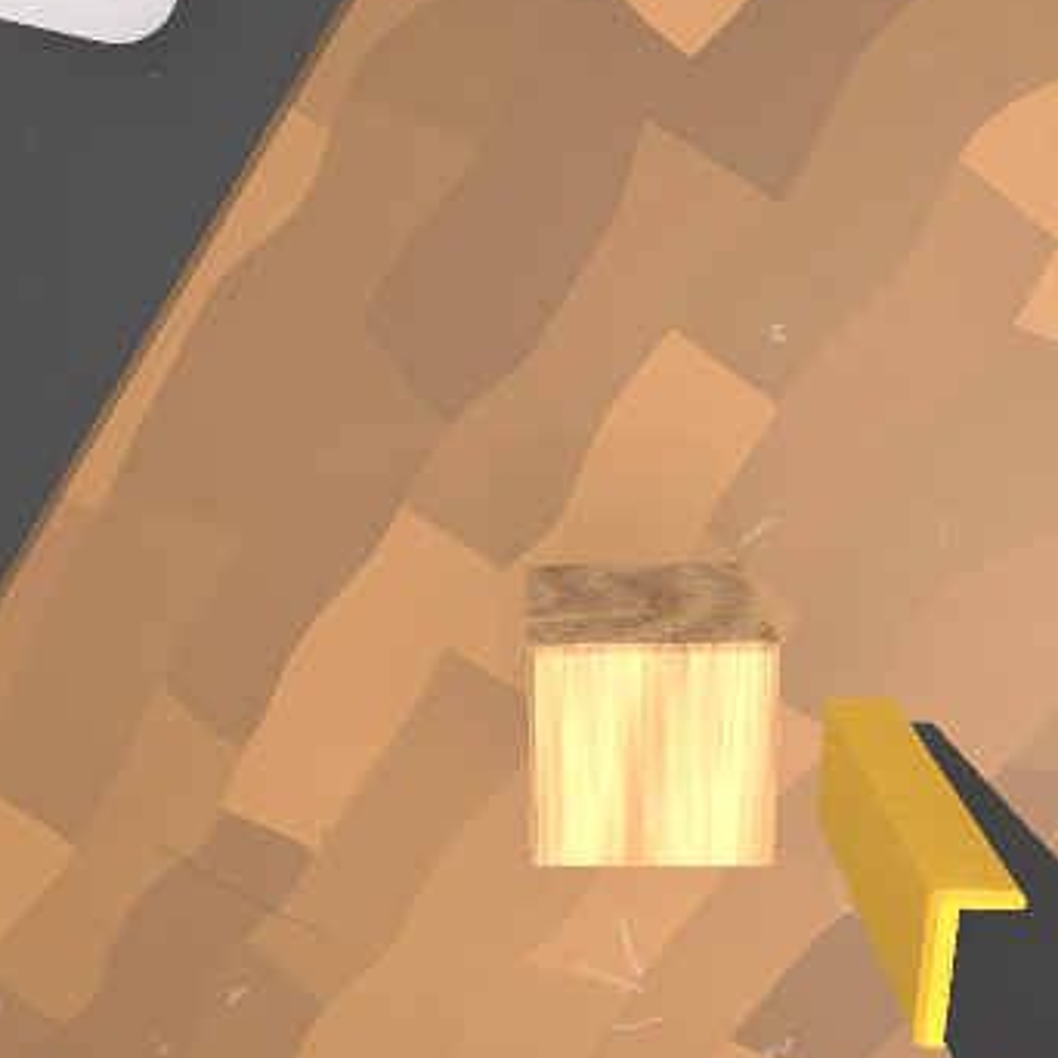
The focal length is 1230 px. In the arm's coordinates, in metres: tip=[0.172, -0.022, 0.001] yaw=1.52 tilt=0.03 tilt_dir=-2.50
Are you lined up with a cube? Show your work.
Cube: at (651, 716)
Where the gripper would land: (452, 456)
Offset right in the image ≈ 0.029 m
Offset up in the image ≈ -0.029 m
Image right, in the arm's axes = (cos(yaw), sin(yaw)) = (cos(1.52), sin(1.52)) = (0.051, 0.999)
Image up, in the arm's axes = (-sin(yaw), cos(yaw)) = (-0.999, 0.051)
Move = offset right * image right + offset up * image up = 0.029 * (0.051, 0.999) + (-0.029) * (-0.999, 0.051) = (0.030, 0.027) m
New position = tip + move = (0.172, -0.022) + (0.030, 0.027) = (0.202, 0.005) m
Distance to move = sqrt(0.030^2 + 0.027^2) = 0.040 m
Lined up (within 0.02 m)? 0.040 >= 0.02, so no
